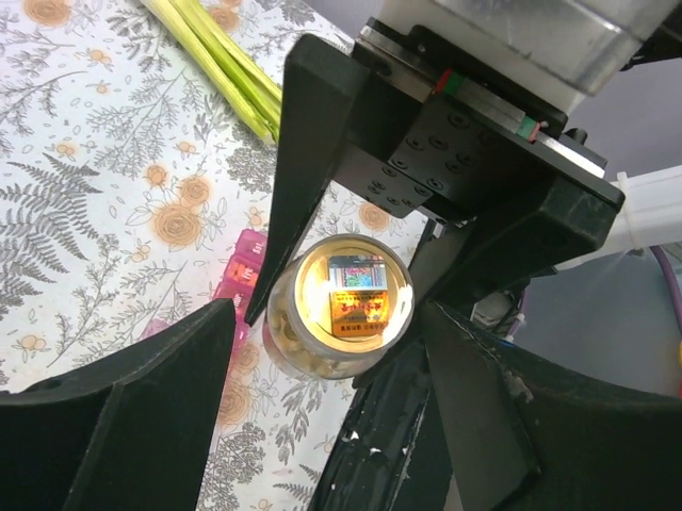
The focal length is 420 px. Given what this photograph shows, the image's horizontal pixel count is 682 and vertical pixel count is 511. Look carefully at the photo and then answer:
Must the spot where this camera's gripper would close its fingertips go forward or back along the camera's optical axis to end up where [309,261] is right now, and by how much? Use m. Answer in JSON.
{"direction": "back", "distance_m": 0.020}

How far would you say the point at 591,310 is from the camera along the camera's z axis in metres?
0.586

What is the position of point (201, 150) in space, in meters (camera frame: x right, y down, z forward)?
(-0.137, -0.114, 0.437)

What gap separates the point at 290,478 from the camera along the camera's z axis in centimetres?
36.7

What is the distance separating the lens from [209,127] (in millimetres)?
450

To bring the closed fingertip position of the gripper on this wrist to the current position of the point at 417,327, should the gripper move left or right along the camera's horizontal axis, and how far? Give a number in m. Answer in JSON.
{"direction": "right", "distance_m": 0.034}

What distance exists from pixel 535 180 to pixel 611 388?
0.066 metres

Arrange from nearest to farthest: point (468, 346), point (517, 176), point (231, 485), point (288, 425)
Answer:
point (468, 346) < point (517, 176) < point (231, 485) < point (288, 425)

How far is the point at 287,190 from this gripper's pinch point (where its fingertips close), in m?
0.045

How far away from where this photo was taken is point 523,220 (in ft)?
0.381

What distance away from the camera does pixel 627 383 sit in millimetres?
566

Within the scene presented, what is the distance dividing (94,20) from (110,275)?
0.930 ft

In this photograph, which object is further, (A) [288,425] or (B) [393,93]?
(A) [288,425]

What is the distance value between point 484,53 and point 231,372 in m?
0.336

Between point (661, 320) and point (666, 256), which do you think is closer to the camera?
point (661, 320)

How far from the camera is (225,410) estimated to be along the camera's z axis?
36.5cm

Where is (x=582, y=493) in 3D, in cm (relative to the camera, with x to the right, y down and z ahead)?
(3.6, 3.4, 6.0)

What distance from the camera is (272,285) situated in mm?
170

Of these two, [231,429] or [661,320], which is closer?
[231,429]

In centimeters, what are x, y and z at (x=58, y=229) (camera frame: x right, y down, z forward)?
(-24.0, -2.6, 36.1)

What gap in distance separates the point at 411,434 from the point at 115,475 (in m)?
0.399

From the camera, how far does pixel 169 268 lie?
1.266 ft

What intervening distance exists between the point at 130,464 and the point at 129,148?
0.400m

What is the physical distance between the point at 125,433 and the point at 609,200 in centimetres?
12.5

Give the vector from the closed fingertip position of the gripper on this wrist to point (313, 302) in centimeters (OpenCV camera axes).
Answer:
(-0.4, -0.5, -2.3)

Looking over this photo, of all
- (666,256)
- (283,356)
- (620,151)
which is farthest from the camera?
(666,256)

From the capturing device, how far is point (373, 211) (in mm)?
496
